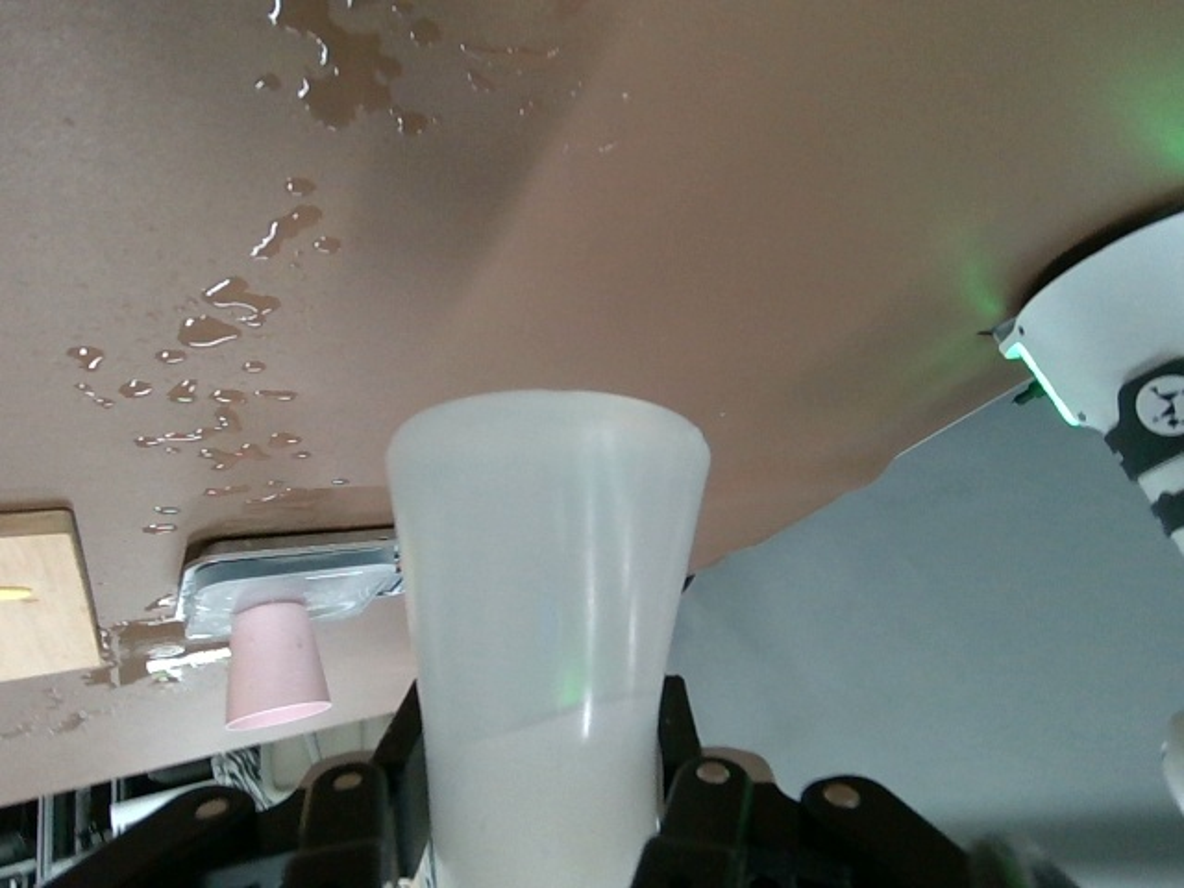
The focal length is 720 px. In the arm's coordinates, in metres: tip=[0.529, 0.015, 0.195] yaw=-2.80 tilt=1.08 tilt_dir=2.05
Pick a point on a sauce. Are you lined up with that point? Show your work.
Sauce: at (546, 628)
Going straight down, the gripper lands at: (412, 89)
Gap right in the picture ≈ 0.005 m
Gap up in the picture ≈ 0.051 m, after correcting for the viewing angle (in raw pixels, the point is below the landing spot)
Picture right, in the arm's axes = (cos(yaw), sin(yaw)) = (cos(-2.80), sin(-2.80)) = (-0.942, -0.335)
Picture up, in the arm's axes = (-sin(yaw), cos(yaw)) = (0.335, -0.942)
Move = gap right × picture right + gap up × picture up = 0.005 × (-0.942, -0.335) + 0.051 × (0.335, -0.942) = (0.012, -0.050) m
Goal = tip + move = (0.529, 0.015) + (0.012, -0.050) = (0.541, -0.035) m
Distance to move = √(0.012² + (-0.050)²) = 0.051 m
Lined up (within 0.02 m)? 0.051 ≥ 0.02, so no
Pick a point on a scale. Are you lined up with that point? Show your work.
Scale: at (298, 578)
Going straight down, the gripper lands at: (412, 89)
Gap right in the picture ≈ -0.179 m
Gap up in the picture ≈ -0.363 m
Picture right, in the arm's axes = (cos(yaw), sin(yaw)) = (cos(-2.80), sin(-2.80)) = (-0.942, -0.335)
Picture up, in the arm's axes = (-sin(yaw), cos(yaw)) = (0.335, -0.942)
Move = gap right × picture right + gap up × picture up = -0.179 × (-0.942, -0.335) + (-0.363) × (0.335, -0.942) = (0.047, 0.402) m
Goal = tip + move = (0.529, 0.015) + (0.047, 0.402) = (0.576, 0.417) m
Distance to move = √(0.047² + 0.402²) = 0.405 m
Lined up (within 0.02 m)? 0.405 ≥ 0.02, so no
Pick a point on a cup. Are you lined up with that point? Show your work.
Cup: at (278, 663)
Going straight down, the gripper lands at: (412, 89)
Gap right in the picture ≈ -0.208 m
Gap up in the picture ≈ -0.384 m
Picture right, in the arm's axes = (cos(yaw), sin(yaw)) = (cos(-2.80), sin(-2.80)) = (-0.942, -0.335)
Picture up, in the arm's axes = (-sin(yaw), cos(yaw)) = (0.335, -0.942)
Move = gap right × picture right + gap up × picture up = -0.208 × (-0.942, -0.335) + (-0.384) × (0.335, -0.942) = (0.067, 0.431) m
Goal = tip + move = (0.529, 0.015) + (0.067, 0.431) = (0.596, 0.446) m
Distance to move = √(0.067² + 0.431²) = 0.436 m
Lined up (within 0.02 m)? 0.436 ≥ 0.02, so no
